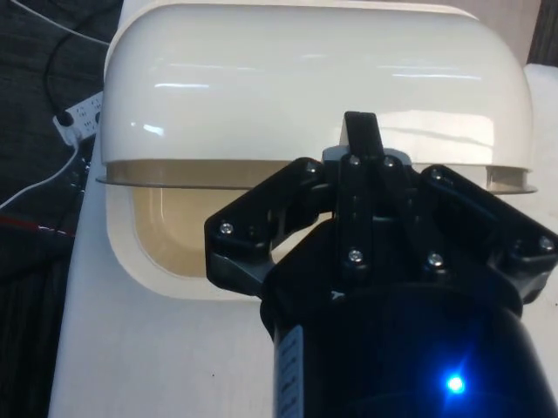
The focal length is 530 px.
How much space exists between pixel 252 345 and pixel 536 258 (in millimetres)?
504

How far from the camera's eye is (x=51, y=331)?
125.9cm

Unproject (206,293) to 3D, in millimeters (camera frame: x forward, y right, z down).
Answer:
(476, -67, 68)

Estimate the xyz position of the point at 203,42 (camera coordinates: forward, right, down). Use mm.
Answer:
(355, -51, -117)

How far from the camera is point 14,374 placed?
126.4cm

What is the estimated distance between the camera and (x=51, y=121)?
139.4 centimetres

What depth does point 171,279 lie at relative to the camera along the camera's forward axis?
0.472 metres

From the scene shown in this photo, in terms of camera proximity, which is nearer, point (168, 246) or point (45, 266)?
point (168, 246)

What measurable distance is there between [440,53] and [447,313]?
290 millimetres

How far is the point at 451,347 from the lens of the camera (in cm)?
11.1

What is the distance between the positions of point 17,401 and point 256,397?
905 mm

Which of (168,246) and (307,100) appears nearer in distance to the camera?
(307,100)

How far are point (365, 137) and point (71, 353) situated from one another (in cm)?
53.6

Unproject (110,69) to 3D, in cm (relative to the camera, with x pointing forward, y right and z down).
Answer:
(36.6, -11.7, -10.2)

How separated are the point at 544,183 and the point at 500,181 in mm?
283

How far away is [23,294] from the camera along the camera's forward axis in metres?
1.250

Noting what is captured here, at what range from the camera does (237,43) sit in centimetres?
35.6

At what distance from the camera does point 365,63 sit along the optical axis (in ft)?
1.177

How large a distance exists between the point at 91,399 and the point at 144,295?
136mm

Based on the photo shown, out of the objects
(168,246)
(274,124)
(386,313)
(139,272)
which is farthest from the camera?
(168,246)

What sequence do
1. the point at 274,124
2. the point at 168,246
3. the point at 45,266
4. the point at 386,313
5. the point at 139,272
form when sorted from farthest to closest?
the point at 45,266
the point at 168,246
the point at 139,272
the point at 274,124
the point at 386,313

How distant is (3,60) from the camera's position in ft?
4.529

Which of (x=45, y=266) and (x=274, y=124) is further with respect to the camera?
(x=45, y=266)
